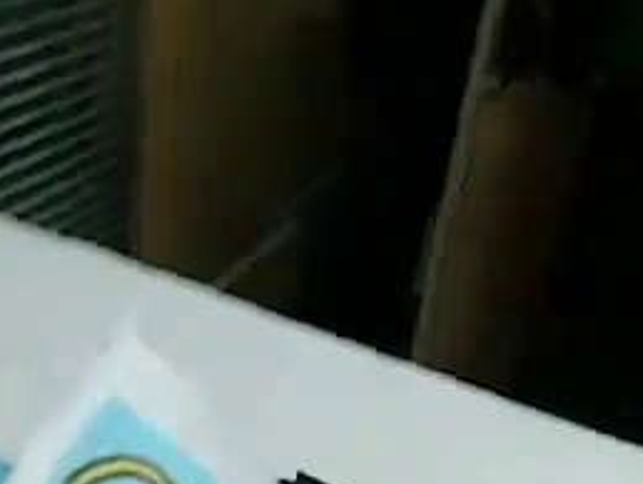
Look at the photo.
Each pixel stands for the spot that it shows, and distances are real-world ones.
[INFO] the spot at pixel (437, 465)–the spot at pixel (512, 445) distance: 33 mm
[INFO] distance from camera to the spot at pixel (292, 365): 418 mm
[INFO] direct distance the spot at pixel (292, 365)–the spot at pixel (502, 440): 82 mm
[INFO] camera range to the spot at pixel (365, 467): 372 mm
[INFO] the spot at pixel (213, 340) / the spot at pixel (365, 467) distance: 86 mm
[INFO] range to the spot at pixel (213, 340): 426 mm
